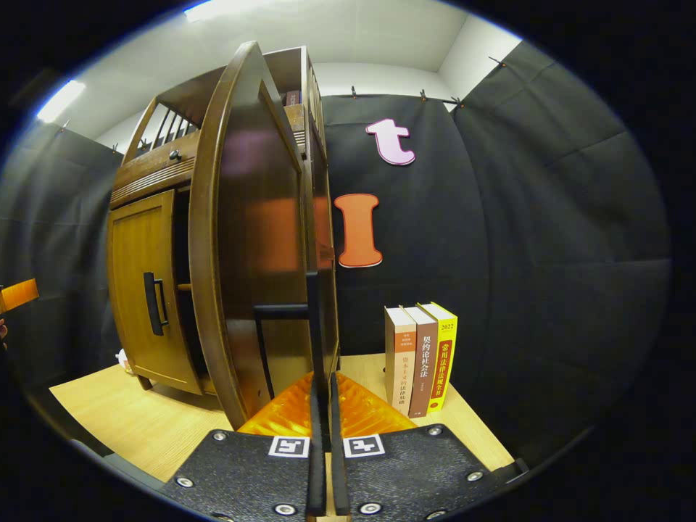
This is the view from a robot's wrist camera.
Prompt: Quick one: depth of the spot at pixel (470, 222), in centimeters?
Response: 86.4

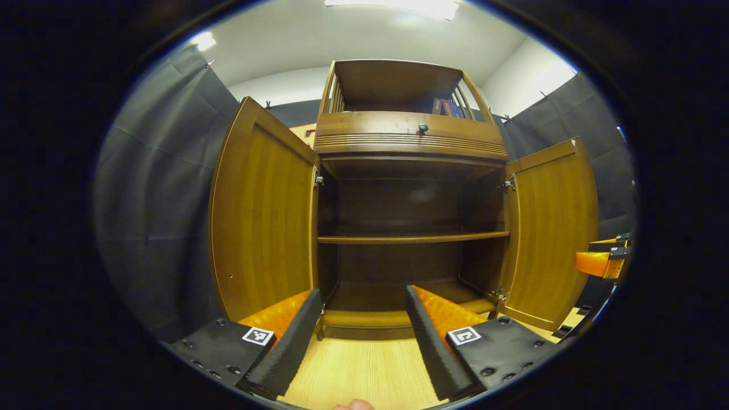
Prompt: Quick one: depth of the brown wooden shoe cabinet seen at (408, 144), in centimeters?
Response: 42.8

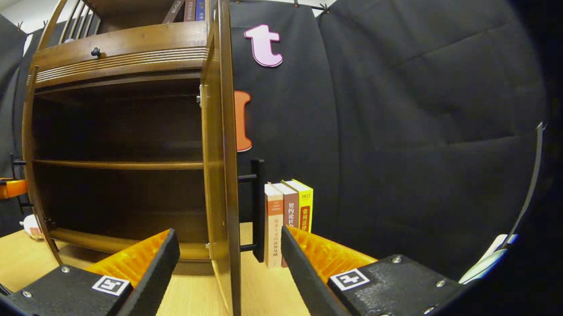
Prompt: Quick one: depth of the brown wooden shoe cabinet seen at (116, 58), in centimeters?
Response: 34.8

